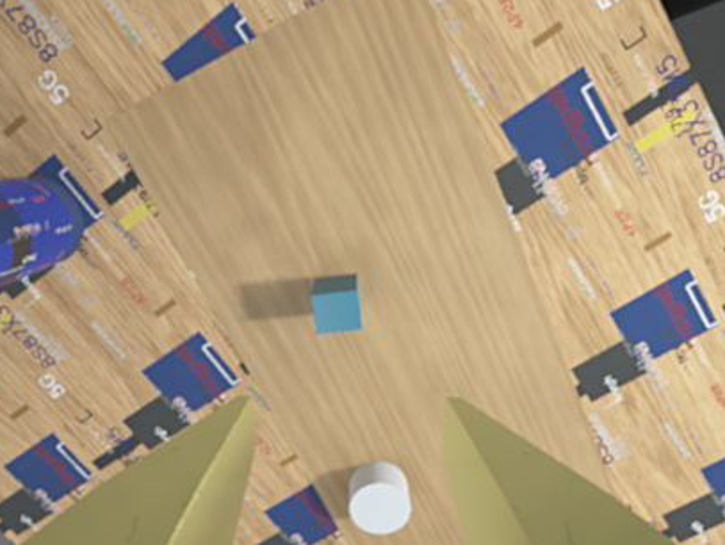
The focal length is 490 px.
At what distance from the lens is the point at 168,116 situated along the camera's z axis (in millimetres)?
346

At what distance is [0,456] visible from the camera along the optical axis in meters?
0.41

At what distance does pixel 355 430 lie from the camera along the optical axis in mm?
410

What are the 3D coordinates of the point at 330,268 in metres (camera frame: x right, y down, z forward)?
(-0.025, -0.003, 0.375)

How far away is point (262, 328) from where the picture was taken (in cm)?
38.6

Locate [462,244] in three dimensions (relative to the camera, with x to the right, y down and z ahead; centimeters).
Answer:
(7.3, -2.0, 37.3)

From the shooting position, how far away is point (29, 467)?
41.5 centimetres

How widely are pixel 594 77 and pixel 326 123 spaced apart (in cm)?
18.1

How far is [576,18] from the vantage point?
1.115ft

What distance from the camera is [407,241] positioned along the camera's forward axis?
372mm

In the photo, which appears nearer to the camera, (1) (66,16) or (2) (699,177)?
(1) (66,16)

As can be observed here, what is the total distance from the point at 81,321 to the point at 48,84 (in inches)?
6.95

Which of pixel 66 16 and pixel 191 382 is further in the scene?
pixel 191 382

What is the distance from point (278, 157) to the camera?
355 mm

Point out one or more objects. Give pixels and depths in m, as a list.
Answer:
- cap (380,497): 0.392 m
- block (337,303): 0.334 m

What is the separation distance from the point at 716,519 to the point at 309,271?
41.3cm

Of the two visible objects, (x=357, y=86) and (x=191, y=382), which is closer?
(x=357, y=86)

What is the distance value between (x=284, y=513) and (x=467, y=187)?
12.62 inches
